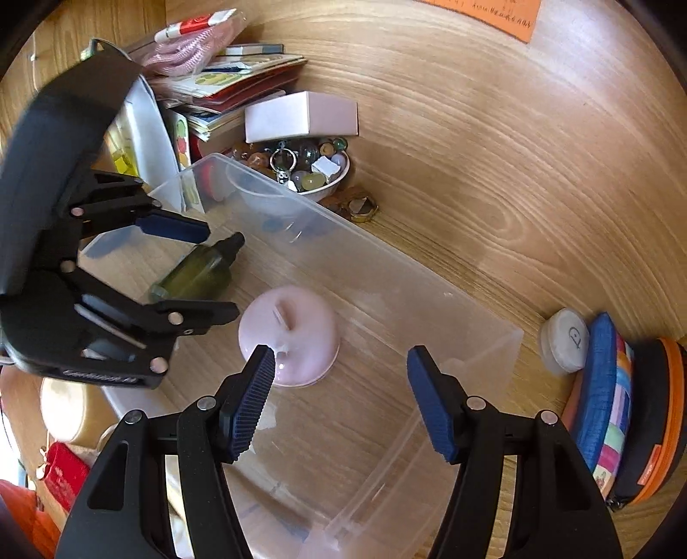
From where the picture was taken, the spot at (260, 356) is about 9.7 cm away.
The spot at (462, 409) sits 7.2 cm from the camera.
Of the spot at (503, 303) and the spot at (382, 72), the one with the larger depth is the spot at (503, 303).
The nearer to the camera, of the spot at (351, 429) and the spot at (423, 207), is the spot at (351, 429).
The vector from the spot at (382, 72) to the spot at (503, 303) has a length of 23.6 cm.
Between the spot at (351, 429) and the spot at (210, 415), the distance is 11.7 cm.
